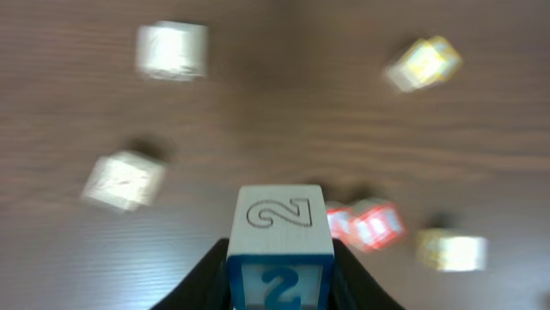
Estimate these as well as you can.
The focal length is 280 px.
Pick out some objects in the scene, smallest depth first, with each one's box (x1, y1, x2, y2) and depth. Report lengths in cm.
1. white block: [82, 152, 165, 211], 18.8 cm
2. white block: [137, 22, 207, 81], 19.9 cm
3. red and white block: [327, 207, 354, 244], 22.7 cm
4. red and white block: [351, 202, 406, 251], 22.7 cm
5. yellow and white block: [386, 36, 462, 92], 24.5 cm
6. yellow and white block: [418, 228, 486, 272], 24.6 cm

